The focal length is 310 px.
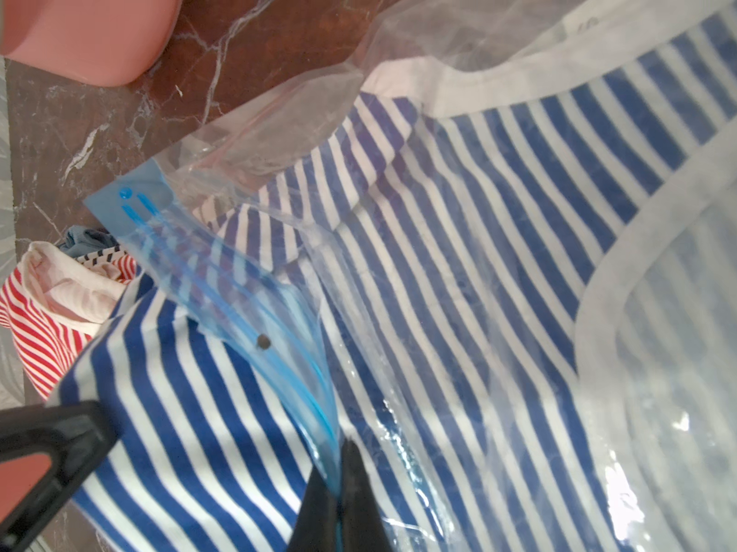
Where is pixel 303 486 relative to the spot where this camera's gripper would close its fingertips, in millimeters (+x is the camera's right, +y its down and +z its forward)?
(-16, 25, 23)

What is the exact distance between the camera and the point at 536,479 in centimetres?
12.6

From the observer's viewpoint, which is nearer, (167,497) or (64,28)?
(167,497)

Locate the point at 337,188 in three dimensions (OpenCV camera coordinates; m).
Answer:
(-0.015, -0.038, 0.144)

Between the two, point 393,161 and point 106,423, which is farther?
point 393,161

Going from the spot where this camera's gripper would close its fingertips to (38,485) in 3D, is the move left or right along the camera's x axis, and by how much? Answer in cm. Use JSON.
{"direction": "left", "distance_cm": 8.3}

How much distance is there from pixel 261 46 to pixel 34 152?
399mm

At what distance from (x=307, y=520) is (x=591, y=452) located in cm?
10.7

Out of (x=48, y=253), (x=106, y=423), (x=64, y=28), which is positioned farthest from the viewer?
(x=48, y=253)

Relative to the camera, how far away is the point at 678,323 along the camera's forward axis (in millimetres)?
111

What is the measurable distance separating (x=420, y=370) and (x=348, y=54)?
16.3cm

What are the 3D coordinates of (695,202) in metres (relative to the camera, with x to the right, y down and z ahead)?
(0.102, -0.022, 0.110)

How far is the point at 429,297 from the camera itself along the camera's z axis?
0.445ft

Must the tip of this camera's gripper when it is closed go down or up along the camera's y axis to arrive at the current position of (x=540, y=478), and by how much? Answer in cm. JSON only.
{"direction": "down", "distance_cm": 2.1}

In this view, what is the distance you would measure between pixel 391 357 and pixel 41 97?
20.54 inches

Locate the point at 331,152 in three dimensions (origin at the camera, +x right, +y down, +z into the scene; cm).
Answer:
(-1.8, -5.5, 14.7)

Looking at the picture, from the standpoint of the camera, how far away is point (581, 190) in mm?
120

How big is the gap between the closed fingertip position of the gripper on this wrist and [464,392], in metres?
0.062

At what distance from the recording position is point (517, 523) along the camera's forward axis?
0.130 m

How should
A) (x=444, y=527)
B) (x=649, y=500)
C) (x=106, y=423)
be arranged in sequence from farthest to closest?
(x=444, y=527), (x=649, y=500), (x=106, y=423)

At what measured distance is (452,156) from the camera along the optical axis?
0.438 ft

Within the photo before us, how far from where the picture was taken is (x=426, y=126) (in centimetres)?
13.6

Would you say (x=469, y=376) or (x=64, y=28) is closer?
(x=469, y=376)

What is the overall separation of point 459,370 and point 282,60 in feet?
0.653

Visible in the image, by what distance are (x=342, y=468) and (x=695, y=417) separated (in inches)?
4.45

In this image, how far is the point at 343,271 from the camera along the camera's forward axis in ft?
0.467

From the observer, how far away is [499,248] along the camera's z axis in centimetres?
12.8
